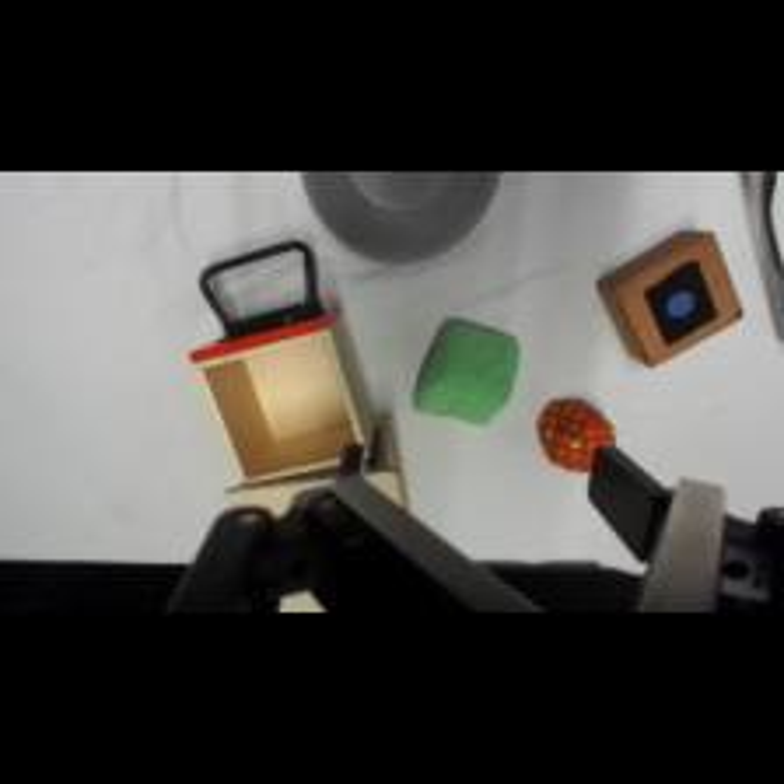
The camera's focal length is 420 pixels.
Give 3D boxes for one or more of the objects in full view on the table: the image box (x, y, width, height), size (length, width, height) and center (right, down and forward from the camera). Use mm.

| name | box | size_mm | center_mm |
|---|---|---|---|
| brown wooden cube | [598, 231, 144, 137] | [96, 94, 38] | [248, -86, 389] |
| green block | [413, 322, 109, 105] | [91, 85, 44] | [72, -18, 411] |
| orange patterned ball | [539, 399, 77, 73] | [64, 57, 50] | [180, 40, 430] |
| small wooden drawer box | [189, 242, 185, 248] | [197, 127, 84] | [-95, -25, 386] |

